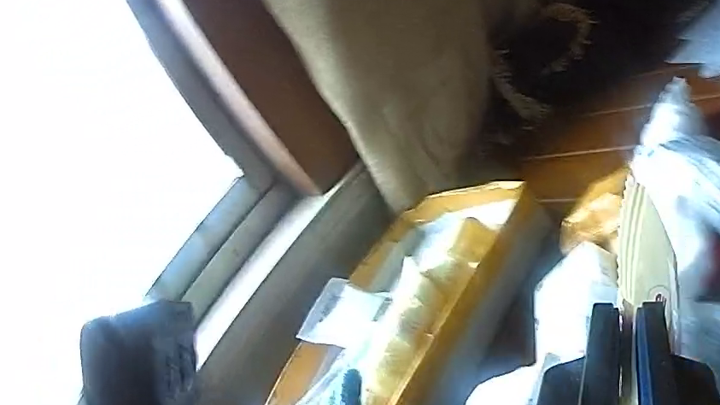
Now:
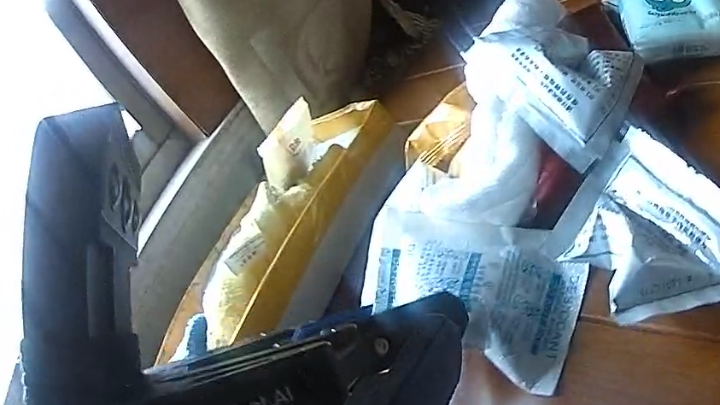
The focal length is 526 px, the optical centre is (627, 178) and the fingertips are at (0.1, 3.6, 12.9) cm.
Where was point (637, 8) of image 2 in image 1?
out of view
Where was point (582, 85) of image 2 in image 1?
out of view
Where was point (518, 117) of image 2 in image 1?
[699, 214]
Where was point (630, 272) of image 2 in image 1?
out of view
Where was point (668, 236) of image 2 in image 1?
out of view
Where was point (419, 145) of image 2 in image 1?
[581, 227]
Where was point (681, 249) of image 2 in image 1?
out of view
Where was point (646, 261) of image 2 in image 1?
out of view
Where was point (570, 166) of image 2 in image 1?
out of view
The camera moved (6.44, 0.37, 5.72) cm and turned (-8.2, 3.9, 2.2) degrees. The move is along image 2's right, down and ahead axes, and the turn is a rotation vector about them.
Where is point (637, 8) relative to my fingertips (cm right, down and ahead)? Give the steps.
In image 1: out of view, so can't triangulate
Depth by eye ≈ 26.5 cm
Right of the camera ≈ 0.5 cm
Down from the camera ≈ -8.9 cm
Offset = (right, down, depth) - fingertips = (0.5, -8.9, 26.5) - (0.1, 3.6, 12.9) = (0.4, -12.5, 13.6) cm
Would closing now pinch that exact spot? no
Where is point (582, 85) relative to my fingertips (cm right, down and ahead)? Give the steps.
In image 1: out of view, so can't triangulate
Depth by eye ≈ 21.5 cm
Right of the camera = (x - centre x) * depth / focal length = (582 - 627) * 21.5 / 526 = -1.8 cm
Down from the camera = (y - centre y) * depth / focal length = (85 - 178) * 21.5 / 526 = -3.8 cm
Offset = (right, down, depth) - fingertips = (-1.8, -3.8, 21.5) - (0.1, 3.6, 12.9) = (-1.9, -7.4, 8.6) cm
Would closing now pinch that exact spot? no
